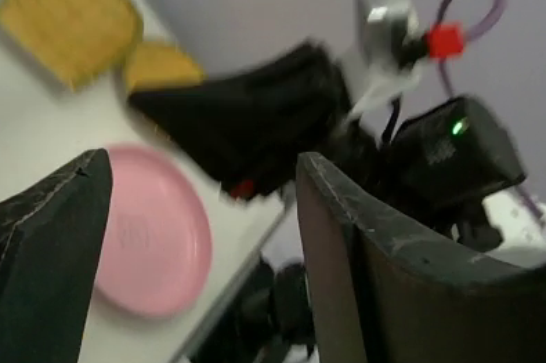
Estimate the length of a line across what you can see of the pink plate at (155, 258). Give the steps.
Real size ≈ 19.6 cm
Opposite edges: (149, 316), (164, 157)
Size in the image = √((164 - 149)² + (316 - 157)²) = 160 px
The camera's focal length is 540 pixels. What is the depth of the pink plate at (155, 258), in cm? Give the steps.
Distance from the camera = focal length · real size / size in the image = 540 · 19.6 / 160 = 66.2 cm
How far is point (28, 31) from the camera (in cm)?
62.5
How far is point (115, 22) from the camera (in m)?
0.752
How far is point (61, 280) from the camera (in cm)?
10.7
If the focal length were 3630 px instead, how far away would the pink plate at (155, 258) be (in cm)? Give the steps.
Distance from the camera = focal length · real size / size in the image = 3630 · 19.6 / 160 = 444.7 cm
